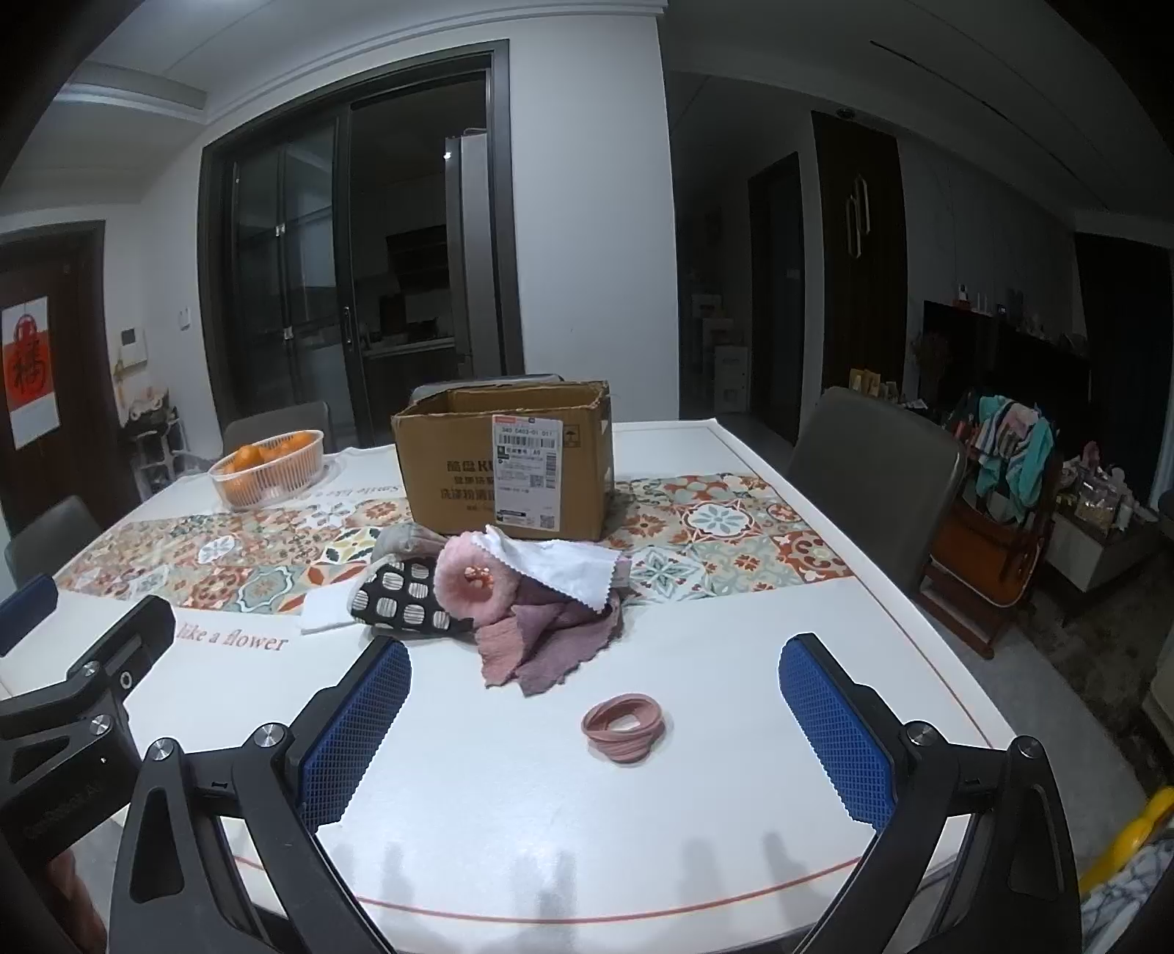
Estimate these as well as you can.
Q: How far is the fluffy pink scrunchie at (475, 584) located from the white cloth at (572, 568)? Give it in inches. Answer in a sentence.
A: The 3D distance between the fluffy pink scrunchie at (475, 584) and the white cloth at (572, 568) comes to 3.2 inches.
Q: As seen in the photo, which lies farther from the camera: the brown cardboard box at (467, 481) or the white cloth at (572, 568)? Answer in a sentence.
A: In this photo, of the brown cardboard box at (467, 481) and the white cloth at (572, 568), the more distant one is the brown cardboard box.
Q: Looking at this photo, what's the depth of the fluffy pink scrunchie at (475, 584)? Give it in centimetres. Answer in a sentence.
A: The estimated depth of the fluffy pink scrunchie at (475, 584) from the camera is 36.1 centimetres.
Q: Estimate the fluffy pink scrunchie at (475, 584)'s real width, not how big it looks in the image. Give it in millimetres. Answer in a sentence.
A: The real width of the fluffy pink scrunchie at (475, 584) is roughly 73 millimetres.
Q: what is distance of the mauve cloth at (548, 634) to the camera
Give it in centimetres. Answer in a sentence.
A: The mauve cloth at (548, 634) is at a depth of 35.9 centimetres.
